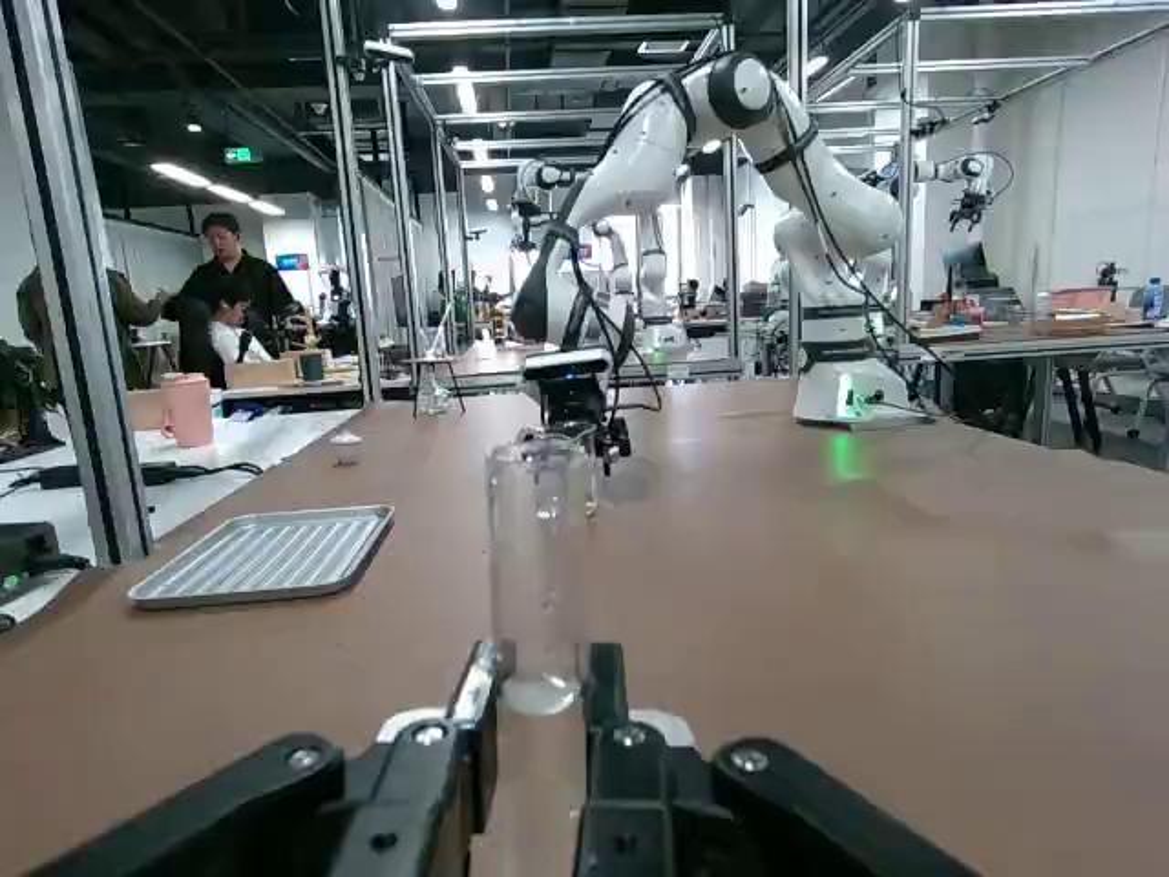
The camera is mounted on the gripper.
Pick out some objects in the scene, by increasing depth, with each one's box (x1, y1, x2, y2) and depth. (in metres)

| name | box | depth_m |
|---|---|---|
| gray metal tray | [128, 506, 395, 608] | 0.721 |
| pink mug | [161, 373, 214, 448] | 1.497 |
| cardboard box | [225, 358, 298, 389] | 2.687 |

